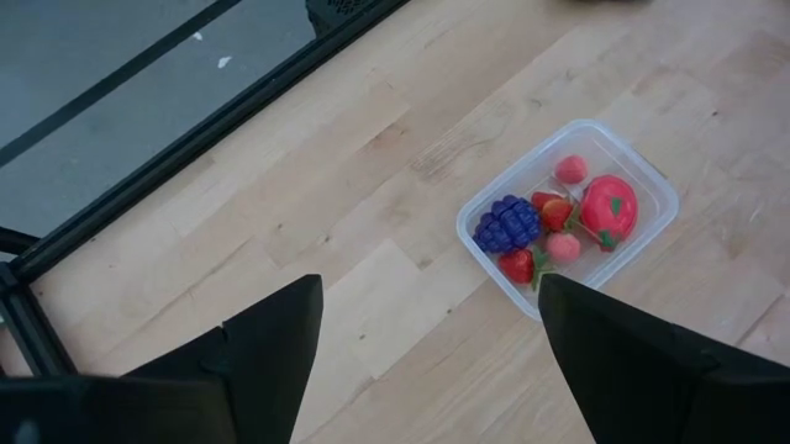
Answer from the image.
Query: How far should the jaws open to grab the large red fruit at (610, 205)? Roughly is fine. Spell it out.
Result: Five centimetres.
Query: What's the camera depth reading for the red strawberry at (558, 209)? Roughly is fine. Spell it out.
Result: Thirty-five centimetres.
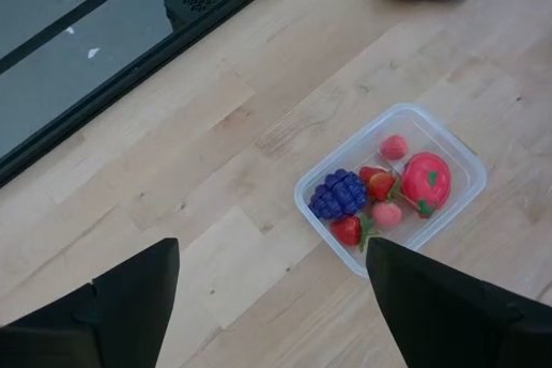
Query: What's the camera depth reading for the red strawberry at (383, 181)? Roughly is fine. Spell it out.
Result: Thirty-five centimetres.
